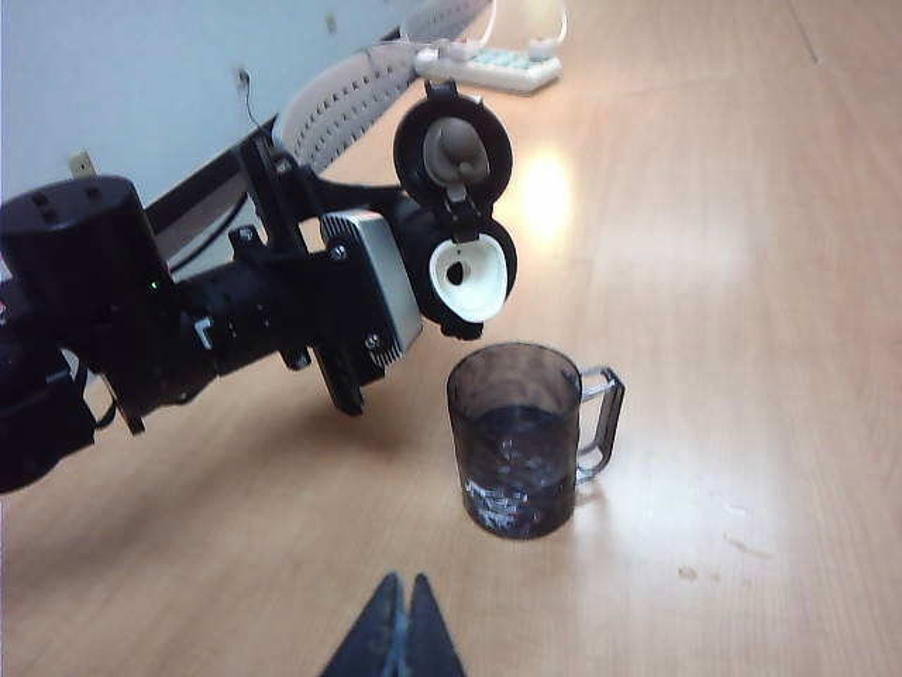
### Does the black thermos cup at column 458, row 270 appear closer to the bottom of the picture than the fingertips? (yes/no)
No

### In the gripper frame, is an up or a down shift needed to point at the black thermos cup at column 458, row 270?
Down

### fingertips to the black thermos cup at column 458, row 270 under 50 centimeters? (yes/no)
Yes

